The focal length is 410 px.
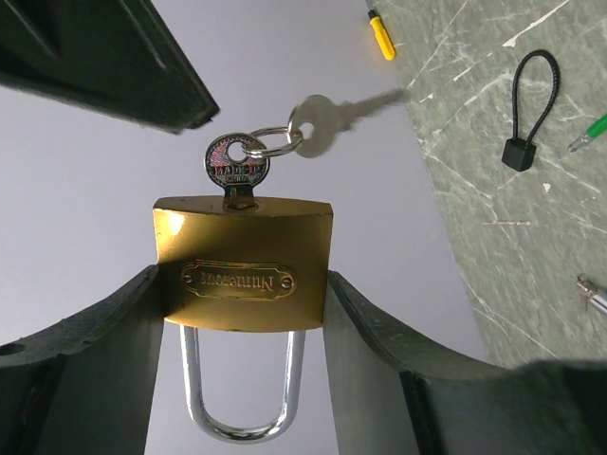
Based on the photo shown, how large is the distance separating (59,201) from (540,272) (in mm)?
757

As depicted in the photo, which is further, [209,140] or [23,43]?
[209,140]

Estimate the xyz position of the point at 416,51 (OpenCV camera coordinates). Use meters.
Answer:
(0.184, -0.289, 0.692)

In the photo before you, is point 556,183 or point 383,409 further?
point 556,183

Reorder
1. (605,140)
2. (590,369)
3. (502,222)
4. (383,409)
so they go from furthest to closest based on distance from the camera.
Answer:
(502,222) → (605,140) → (383,409) → (590,369)

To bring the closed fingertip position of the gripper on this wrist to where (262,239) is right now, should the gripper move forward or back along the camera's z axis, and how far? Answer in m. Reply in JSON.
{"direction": "back", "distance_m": 0.020}

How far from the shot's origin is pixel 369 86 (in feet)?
2.562

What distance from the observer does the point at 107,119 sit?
26.89 inches

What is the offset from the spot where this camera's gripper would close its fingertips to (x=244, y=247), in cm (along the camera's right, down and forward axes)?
(0.1, -1.2, -2.0)

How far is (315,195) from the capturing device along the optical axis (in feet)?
2.510

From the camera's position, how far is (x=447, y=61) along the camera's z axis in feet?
2.055

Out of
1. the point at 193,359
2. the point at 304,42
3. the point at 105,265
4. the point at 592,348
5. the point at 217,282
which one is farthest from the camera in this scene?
the point at 304,42

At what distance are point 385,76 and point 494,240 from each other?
0.357 meters

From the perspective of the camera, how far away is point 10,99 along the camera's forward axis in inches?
25.93

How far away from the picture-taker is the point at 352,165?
2.546ft

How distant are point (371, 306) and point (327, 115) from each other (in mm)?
699

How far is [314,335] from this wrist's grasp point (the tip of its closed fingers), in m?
0.645

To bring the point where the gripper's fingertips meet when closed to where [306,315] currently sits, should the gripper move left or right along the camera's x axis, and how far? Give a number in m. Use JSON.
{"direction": "right", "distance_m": 0.021}

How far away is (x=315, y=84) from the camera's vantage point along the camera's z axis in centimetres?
76.4

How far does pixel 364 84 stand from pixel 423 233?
0.987 feet

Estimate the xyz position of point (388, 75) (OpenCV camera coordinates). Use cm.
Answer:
(15.7, -28.6, 78.7)

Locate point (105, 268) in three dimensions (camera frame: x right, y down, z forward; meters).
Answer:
(-0.347, 0.072, 0.687)

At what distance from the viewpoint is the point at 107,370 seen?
0.080 m

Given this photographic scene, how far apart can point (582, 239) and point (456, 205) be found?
0.245 metres

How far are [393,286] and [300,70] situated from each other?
1.439 ft

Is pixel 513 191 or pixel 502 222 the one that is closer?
pixel 513 191

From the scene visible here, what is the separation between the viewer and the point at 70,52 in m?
0.094
